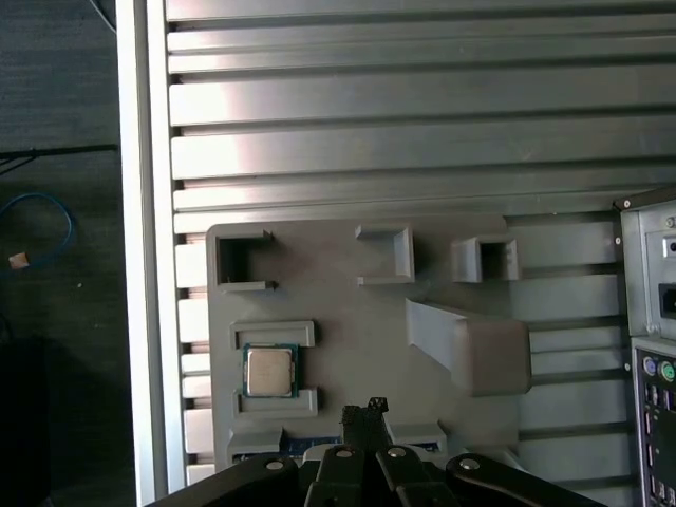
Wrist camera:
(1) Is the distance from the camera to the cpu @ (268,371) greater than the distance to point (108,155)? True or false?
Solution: False
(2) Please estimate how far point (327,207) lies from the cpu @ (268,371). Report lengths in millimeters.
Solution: 124 millimeters
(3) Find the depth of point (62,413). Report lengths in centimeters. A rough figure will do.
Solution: 113 centimeters
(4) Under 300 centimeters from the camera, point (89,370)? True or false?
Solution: True
